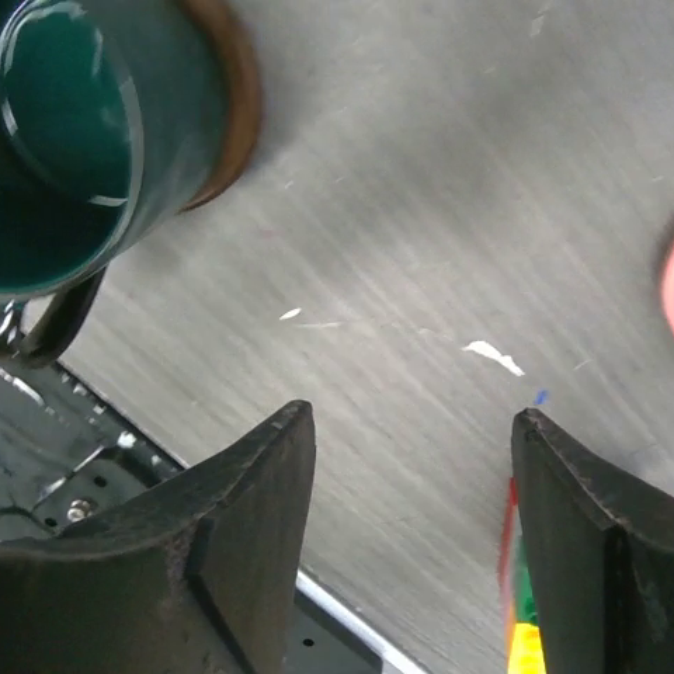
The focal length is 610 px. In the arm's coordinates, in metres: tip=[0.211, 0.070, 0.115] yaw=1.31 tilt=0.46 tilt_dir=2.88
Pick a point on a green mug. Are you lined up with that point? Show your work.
Green mug: at (48, 120)
Where the gripper would land: (414, 282)
Error right in the image ≈ -0.126 m
Error up in the image ≈ 0.065 m
Image right, in the arm's axes = (cos(yaw), sin(yaw)) = (cos(1.31), sin(1.31)) = (0.258, 0.966)
Image up, in the arm's axes = (-sin(yaw), cos(yaw)) = (-0.966, 0.258)
Move = error right · image right + error up · image up = -0.126 · (0.258, 0.966) + 0.065 · (-0.966, 0.258) = (-0.095, -0.105) m
Goal = tip + move = (0.211, 0.070) + (-0.095, -0.105) = (0.116, -0.035) m
Distance to move = √((-0.095)² + (-0.105)²) = 0.142 m
Lined up (within 0.02 m)? 0.142 ≥ 0.02, so no
